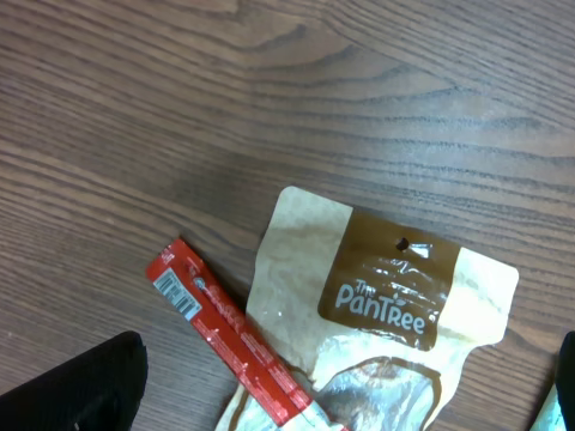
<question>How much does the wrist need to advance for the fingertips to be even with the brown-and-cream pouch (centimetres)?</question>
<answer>10.6 centimetres</answer>
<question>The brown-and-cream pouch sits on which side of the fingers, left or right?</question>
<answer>right</answer>
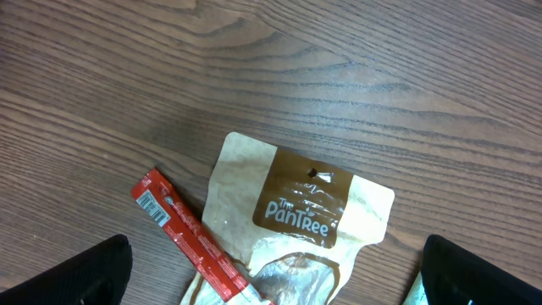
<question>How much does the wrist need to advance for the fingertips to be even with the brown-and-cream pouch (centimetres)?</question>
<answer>10.6 centimetres</answer>
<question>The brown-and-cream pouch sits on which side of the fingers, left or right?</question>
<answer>right</answer>
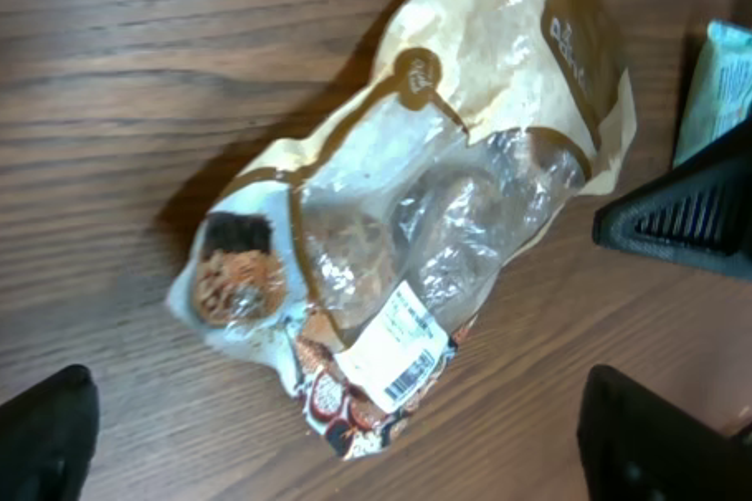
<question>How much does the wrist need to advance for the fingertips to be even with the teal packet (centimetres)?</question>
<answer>22.2 centimetres</answer>
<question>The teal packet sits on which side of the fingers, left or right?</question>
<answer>right</answer>
